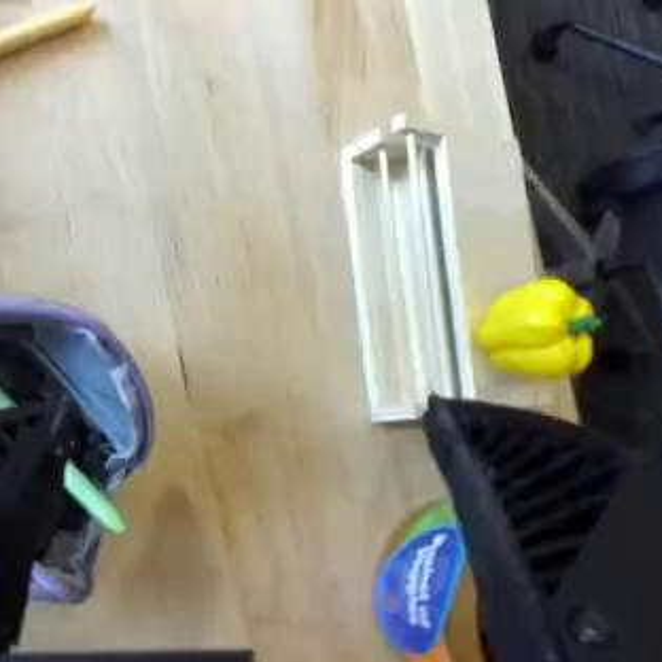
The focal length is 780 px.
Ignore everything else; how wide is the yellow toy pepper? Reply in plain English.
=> In reality, the yellow toy pepper is 6.0 cm wide.
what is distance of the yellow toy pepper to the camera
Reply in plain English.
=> The yellow toy pepper sits 43.3 cm from the camera.
